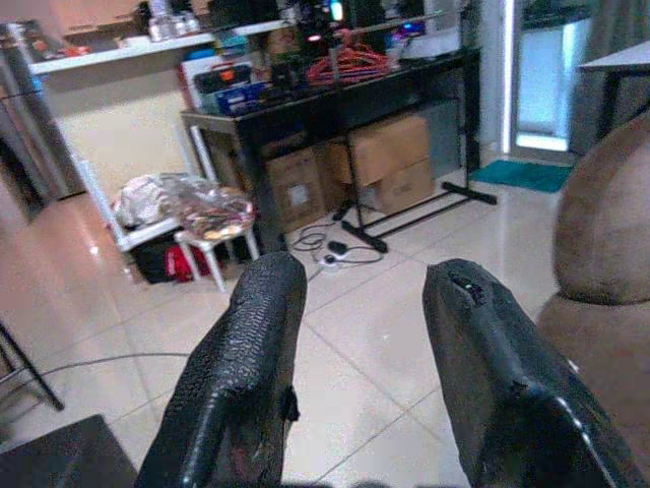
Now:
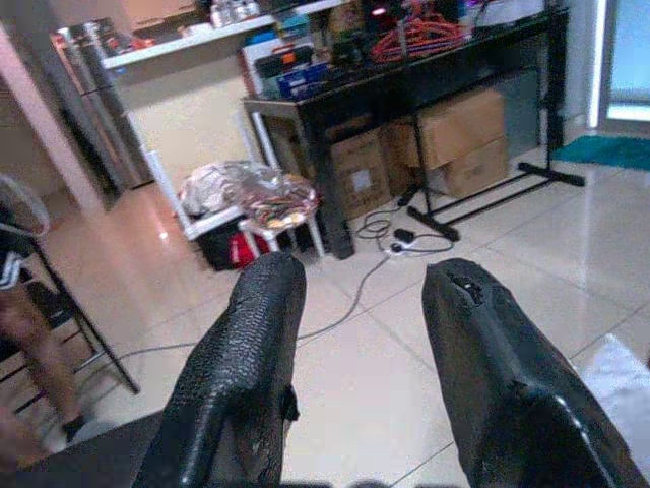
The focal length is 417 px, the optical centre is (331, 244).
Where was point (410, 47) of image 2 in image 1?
[342, 72]
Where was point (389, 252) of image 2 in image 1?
[323, 263]
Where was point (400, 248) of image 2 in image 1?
[333, 259]
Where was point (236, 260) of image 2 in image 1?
[171, 272]
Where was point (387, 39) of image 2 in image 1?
[321, 64]
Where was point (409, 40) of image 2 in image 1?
[342, 66]
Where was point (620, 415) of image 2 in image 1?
hidden
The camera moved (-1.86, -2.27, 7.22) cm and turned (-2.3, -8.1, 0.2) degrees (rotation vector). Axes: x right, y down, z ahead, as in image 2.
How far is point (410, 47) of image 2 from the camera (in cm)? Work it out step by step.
Match in image 1: (342, 72)
Lens distortion: small
Without the rotation = (342, 72) rotated by (2.3, 8.1, -0.2) degrees = (402, 49)
Disparity in x = 402 - 410 = -8 px, too small to triangulate
Estimated depth ≈ 150.5 cm
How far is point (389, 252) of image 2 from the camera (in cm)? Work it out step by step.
Match in image 1: (323, 263)
Lens distortion: small
Without the rotation = (323, 263) rotated by (2.3, 8.1, -0.2) degrees = (382, 246)
Disparity in x = 382 - 389 = -7 px, too small to triangulate
Estimated depth ≈ 167.9 cm
